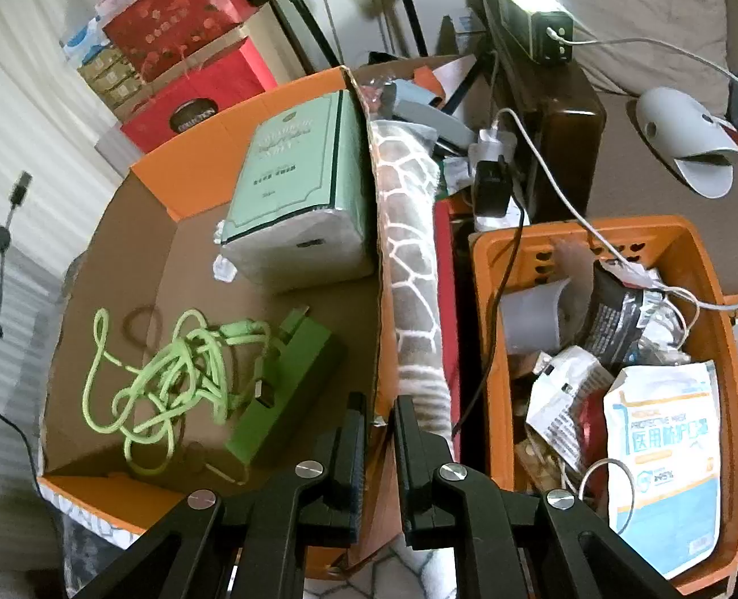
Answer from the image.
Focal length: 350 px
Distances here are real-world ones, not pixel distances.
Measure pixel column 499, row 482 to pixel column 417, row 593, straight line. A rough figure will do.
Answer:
roughly 10 cm
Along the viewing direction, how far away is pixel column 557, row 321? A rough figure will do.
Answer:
roughly 25 cm
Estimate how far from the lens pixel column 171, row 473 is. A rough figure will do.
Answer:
roughly 21 cm
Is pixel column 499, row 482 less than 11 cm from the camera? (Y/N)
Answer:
N
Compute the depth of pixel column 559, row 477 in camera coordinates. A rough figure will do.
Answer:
roughly 21 cm
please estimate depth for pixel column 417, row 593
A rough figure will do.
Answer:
roughly 14 cm
